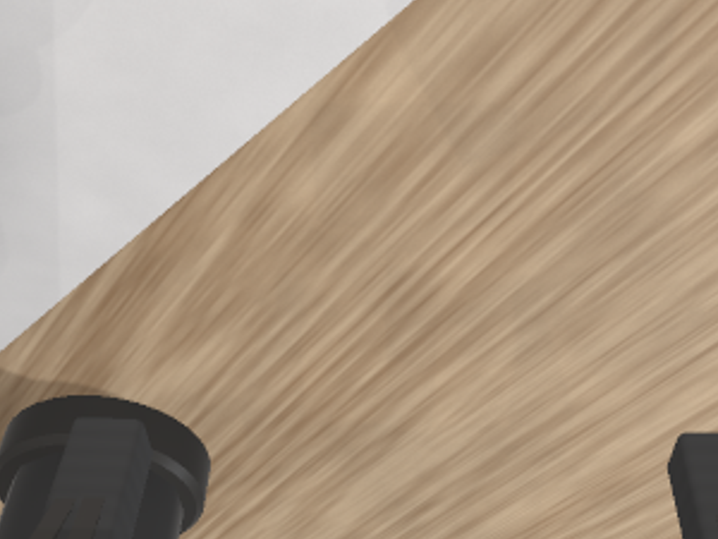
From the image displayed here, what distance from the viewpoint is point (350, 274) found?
1.072 feet

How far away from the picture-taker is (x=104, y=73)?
0.269 metres

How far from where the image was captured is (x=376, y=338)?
351 mm

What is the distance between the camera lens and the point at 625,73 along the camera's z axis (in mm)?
265

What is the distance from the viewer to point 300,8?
0.827 feet

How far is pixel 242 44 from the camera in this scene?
0.261 metres

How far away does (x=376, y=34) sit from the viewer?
25.9cm

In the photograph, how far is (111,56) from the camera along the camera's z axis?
0.868ft
